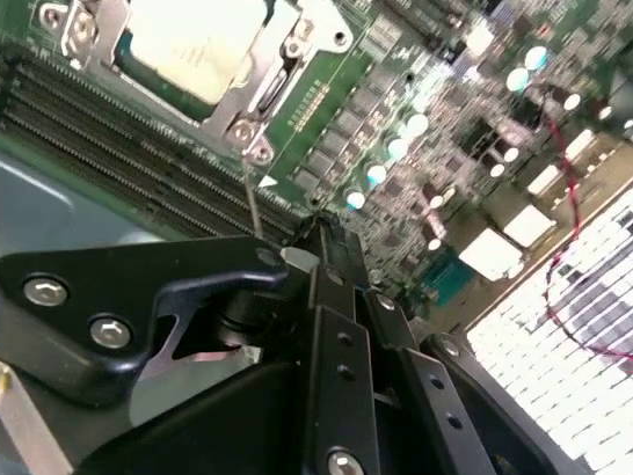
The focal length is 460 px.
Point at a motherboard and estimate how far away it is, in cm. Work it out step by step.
Position in the image: (388, 115)
Endpoints: (7, 152), (612, 152)
Size in pixels = 612 - 7 = 605 px
Physical size ≈ 26.0 cm
Depth = focal length · physical size / size in pixels = 460 · 26.0 / 605 = 19.8 cm
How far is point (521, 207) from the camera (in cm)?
19.1
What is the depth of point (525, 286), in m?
0.195
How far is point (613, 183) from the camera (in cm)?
17.9
